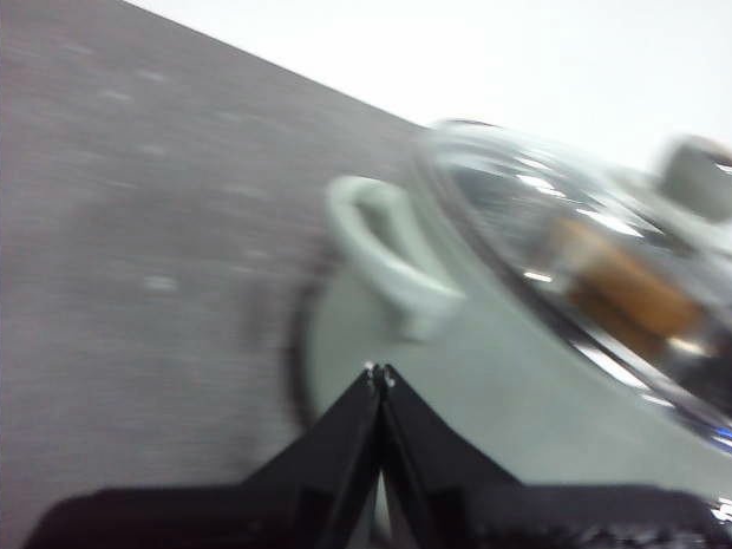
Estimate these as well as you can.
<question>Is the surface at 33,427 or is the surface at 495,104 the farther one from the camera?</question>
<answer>the surface at 495,104</answer>
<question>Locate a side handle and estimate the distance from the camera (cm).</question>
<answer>390,267, 18.0 cm</answer>
